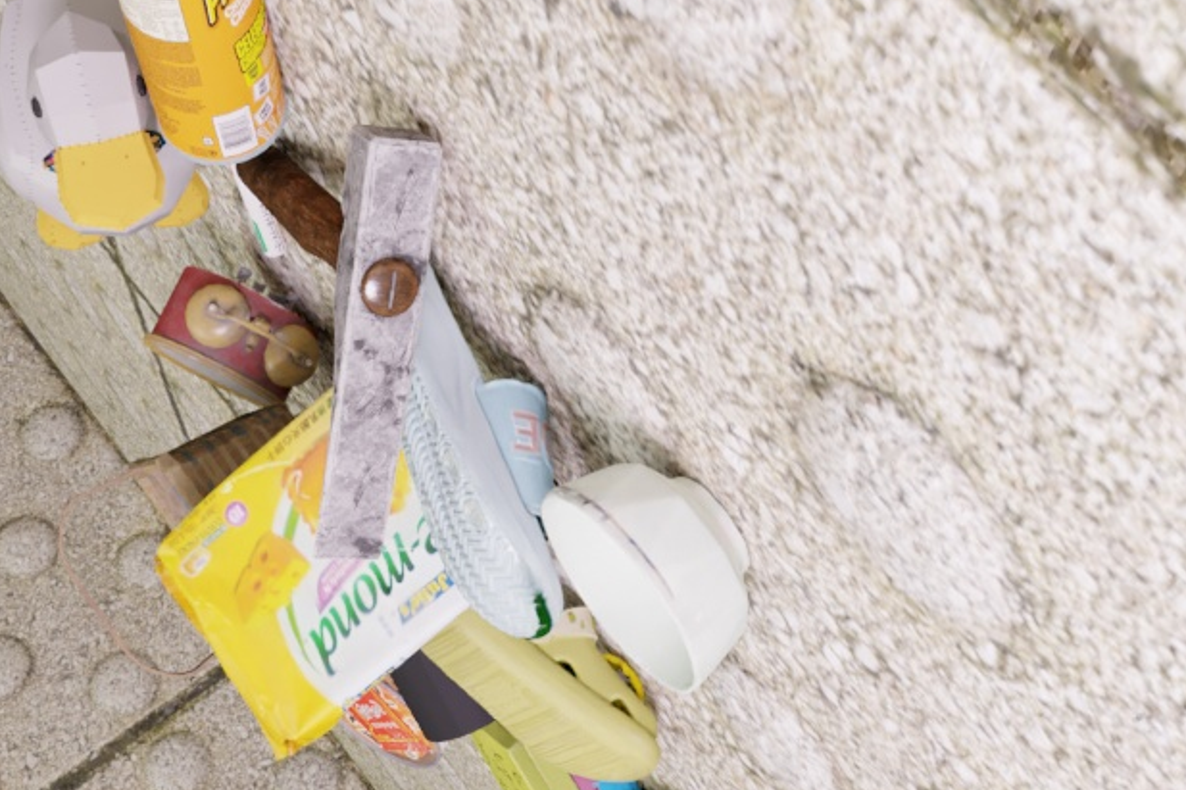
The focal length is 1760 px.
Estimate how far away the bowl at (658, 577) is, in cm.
83.8
